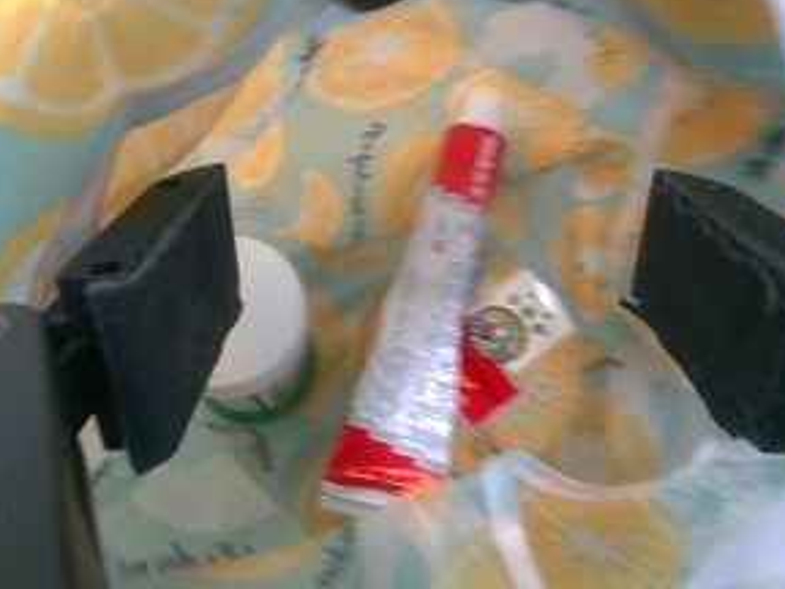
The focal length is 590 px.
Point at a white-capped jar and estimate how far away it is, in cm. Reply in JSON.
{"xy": [263, 328], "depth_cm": 14.8}
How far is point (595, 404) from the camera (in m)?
0.184
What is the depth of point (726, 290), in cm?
8.7
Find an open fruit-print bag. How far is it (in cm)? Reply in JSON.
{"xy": [39, 44], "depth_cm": 7.3}
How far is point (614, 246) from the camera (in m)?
0.206
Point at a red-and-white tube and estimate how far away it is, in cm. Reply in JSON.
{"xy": [418, 328], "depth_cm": 16.8}
